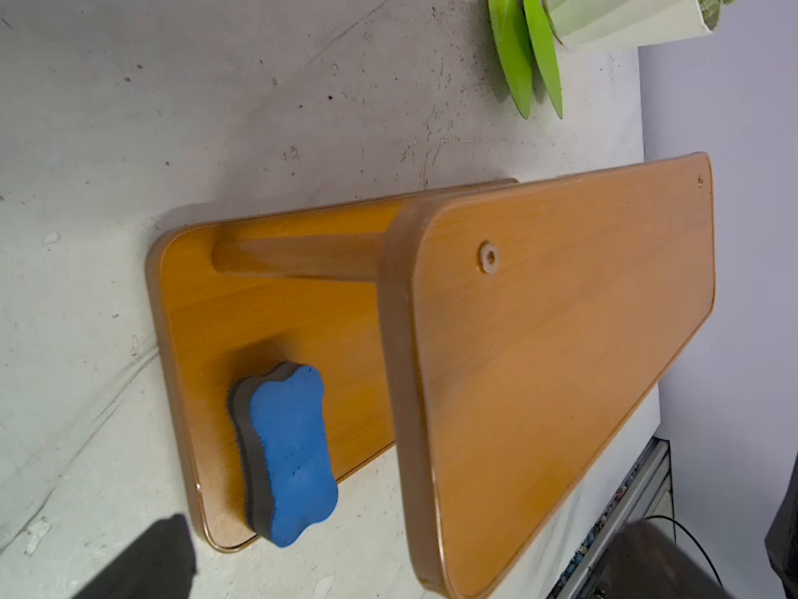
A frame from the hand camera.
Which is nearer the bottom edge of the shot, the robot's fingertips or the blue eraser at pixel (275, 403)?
The robot's fingertips are nearer the bottom of the shot than the blue eraser at pixel (275, 403).

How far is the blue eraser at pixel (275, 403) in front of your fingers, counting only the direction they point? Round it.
The approach depth from the fingertips to the blue eraser at pixel (275, 403) is about 10 centimeters.

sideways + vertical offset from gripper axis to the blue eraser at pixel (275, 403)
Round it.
Aligning the claw with the blue eraser at pixel (275, 403) in gripper coordinates takes 6 centimeters left and 6 centimeters down.

